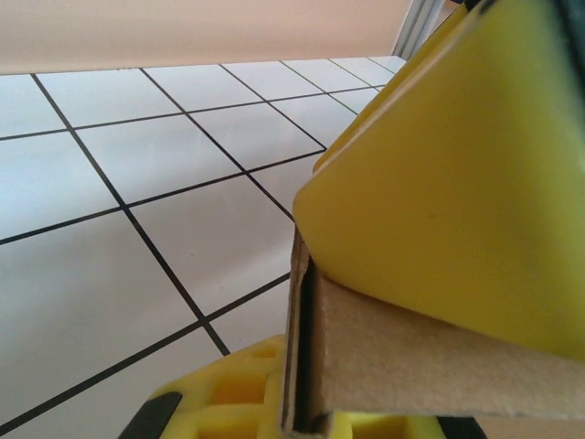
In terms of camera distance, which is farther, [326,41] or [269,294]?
[326,41]

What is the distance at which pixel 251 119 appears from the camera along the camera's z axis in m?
0.367

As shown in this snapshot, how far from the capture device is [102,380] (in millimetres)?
161

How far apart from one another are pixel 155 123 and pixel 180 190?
0.303 ft

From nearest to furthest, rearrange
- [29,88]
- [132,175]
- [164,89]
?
[132,175] → [29,88] → [164,89]

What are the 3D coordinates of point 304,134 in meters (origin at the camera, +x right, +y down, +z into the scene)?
(0.014, -0.089, 0.370)

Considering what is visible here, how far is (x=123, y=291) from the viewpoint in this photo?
0.194 meters

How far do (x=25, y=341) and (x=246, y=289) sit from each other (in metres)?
0.109

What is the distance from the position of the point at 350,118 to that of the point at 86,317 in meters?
0.347

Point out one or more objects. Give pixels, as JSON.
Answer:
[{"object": "paper box", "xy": [440, 367]}]

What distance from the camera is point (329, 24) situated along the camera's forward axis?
1.849ft

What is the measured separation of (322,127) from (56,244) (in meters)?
0.276

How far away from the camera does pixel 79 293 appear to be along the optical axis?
18.7cm

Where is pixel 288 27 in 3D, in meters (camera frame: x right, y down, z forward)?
(-0.003, -0.279, 0.518)

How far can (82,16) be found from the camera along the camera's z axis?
0.352 m

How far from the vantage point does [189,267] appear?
0.710 ft

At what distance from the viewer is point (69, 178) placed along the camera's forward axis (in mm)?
244

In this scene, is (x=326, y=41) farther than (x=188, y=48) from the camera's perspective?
Yes
